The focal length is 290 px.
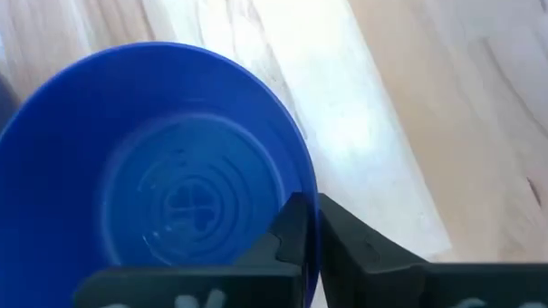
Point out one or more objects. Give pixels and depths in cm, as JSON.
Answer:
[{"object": "blue bowl", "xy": [153, 177], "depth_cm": 13.6}]

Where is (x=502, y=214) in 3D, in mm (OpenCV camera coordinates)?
(105, 28, 132)

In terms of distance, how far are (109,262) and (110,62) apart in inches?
3.38

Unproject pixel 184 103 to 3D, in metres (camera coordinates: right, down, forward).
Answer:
(-0.039, -0.022, 0.129)

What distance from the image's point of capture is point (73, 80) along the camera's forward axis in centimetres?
10.8

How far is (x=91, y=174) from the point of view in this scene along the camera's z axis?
0.423 ft

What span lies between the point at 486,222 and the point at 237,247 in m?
0.115

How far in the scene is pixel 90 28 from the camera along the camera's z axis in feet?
0.504

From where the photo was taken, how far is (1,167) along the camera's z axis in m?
0.102

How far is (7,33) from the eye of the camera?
0.157m

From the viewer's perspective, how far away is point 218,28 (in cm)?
14.9

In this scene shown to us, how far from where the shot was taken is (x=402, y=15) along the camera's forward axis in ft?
0.468

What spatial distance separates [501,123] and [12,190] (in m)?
0.205

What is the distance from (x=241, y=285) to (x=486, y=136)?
146 millimetres

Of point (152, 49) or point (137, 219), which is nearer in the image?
point (152, 49)

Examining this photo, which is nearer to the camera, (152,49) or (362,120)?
(152,49)

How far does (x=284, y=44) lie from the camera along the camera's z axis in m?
0.146

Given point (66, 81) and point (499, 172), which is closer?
point (66, 81)
